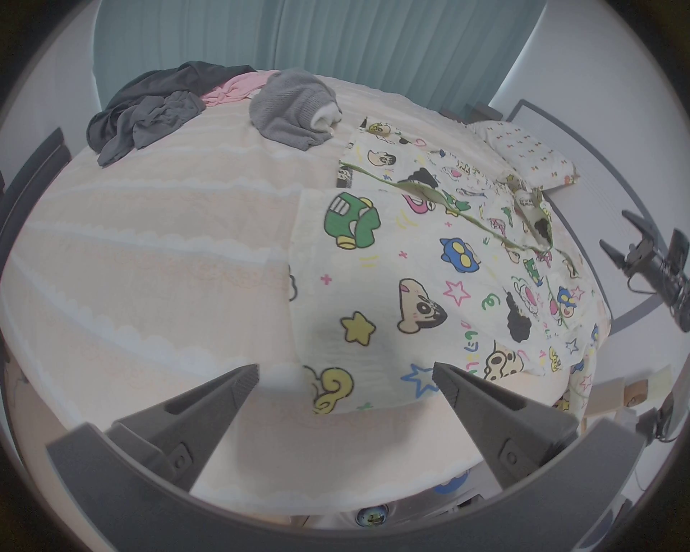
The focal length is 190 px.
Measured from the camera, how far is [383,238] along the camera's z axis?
15.4 cm

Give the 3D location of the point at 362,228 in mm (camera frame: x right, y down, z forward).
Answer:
(16, -40, 152)

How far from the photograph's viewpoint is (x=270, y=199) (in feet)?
0.506

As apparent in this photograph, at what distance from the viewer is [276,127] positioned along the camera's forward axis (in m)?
0.208

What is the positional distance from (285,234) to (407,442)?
0.163 m

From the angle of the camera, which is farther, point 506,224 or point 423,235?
point 506,224

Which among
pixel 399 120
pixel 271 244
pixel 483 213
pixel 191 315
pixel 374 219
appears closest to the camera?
pixel 191 315

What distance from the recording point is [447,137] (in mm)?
433

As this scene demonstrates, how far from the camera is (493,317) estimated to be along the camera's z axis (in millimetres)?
142

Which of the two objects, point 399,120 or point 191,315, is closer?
point 191,315

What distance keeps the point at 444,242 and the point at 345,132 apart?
0.252 meters

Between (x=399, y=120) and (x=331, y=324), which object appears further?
(x=399, y=120)

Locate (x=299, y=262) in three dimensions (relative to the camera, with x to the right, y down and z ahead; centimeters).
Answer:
(-3.1, -0.9, 12.6)

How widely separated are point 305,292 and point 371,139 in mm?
282

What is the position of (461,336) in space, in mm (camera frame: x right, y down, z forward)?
(87, 45, 119)

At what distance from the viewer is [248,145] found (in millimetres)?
197

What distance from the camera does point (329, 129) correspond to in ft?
0.780

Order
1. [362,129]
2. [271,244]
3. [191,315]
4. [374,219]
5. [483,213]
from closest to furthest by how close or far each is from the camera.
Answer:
1. [191,315]
2. [271,244]
3. [374,219]
4. [483,213]
5. [362,129]

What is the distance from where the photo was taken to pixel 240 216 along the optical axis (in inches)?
5.41

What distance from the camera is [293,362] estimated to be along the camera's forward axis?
9.5 cm

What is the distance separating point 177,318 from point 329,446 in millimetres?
115

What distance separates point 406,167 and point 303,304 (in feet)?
0.755

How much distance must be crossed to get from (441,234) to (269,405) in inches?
8.01
